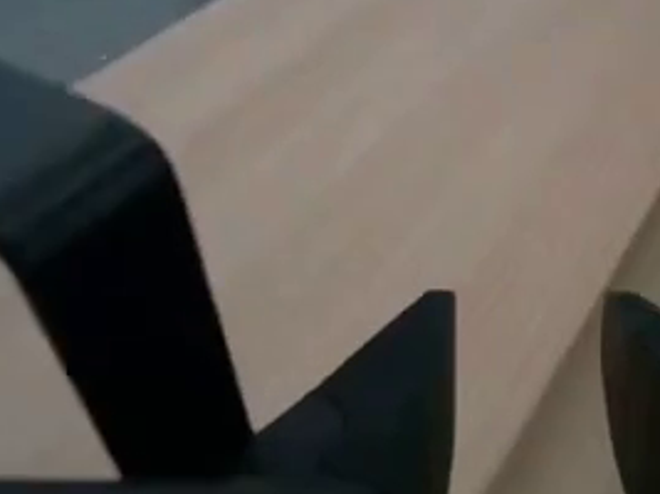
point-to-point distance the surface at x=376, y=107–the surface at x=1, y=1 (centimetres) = 224.0
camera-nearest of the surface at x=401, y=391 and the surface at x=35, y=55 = surface at x=401, y=391
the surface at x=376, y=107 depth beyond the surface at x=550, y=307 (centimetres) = 7.2
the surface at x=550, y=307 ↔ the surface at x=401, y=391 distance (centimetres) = 14.2
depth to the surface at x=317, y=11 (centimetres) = 33.3
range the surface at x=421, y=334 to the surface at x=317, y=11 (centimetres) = 26.7
